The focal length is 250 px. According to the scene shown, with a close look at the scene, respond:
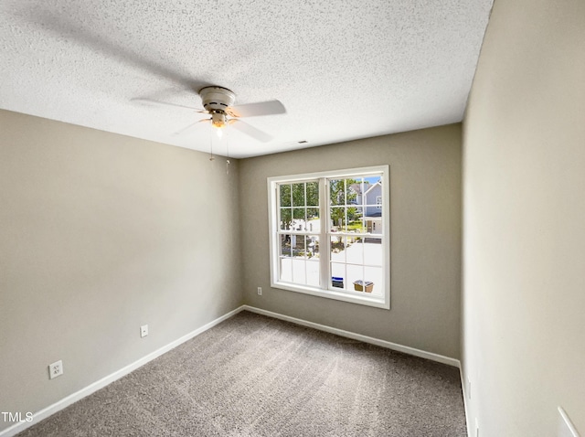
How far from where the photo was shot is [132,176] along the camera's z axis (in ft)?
8.61

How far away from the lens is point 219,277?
363 cm

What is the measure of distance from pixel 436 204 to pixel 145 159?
10.2 ft

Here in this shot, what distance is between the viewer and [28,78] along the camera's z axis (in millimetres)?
1458

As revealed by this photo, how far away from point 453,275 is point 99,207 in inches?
137

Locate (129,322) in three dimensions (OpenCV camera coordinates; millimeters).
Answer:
(-1692, 1076, 2594)

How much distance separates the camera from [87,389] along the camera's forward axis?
2254mm

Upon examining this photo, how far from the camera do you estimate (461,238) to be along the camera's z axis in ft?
7.76

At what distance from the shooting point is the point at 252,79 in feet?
4.98

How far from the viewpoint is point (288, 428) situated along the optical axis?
1868 millimetres

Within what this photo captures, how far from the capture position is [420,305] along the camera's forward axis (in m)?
2.64

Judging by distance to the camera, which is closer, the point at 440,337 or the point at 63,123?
the point at 63,123

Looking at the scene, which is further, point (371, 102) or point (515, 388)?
point (371, 102)

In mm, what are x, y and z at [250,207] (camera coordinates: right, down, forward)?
(-640, -176, 3850)

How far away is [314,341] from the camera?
3.03 meters

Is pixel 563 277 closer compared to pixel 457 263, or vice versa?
pixel 563 277

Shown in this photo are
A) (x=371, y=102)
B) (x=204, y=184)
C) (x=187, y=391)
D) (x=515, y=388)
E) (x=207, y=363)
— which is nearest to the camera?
(x=515, y=388)

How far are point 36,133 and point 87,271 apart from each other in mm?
1216

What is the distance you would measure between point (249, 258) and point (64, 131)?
2.60 meters

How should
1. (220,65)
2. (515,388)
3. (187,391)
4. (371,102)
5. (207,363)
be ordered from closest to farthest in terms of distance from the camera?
(515,388)
(220,65)
(371,102)
(187,391)
(207,363)

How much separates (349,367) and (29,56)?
3.26 meters

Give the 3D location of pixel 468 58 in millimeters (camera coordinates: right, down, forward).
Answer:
(954, -869, 1355)

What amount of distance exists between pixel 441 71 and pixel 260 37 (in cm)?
109
